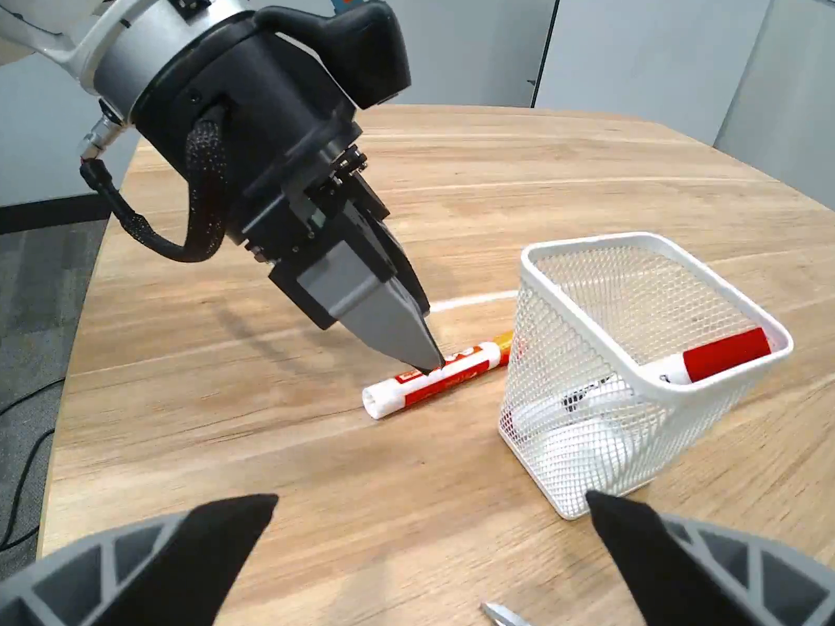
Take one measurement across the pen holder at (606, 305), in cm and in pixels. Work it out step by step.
True size ≈ 13.3 cm
Opposite edges: (505, 441), (699, 262)
Apparent size = √((699 - 505)² + (441 - 262)²) = 264 px
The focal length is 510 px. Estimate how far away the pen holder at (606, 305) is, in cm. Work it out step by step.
Distance = focal length · true size / apparent size = 510 · 13.3 / 264 = 25.7 cm
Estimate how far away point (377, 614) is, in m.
0.20
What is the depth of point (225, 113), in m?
0.19
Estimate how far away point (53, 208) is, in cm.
168.3
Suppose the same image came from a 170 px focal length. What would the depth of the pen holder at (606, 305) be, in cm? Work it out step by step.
Distance = focal length · true size / apparent size = 170 · 13.3 / 264 = 8.6 cm
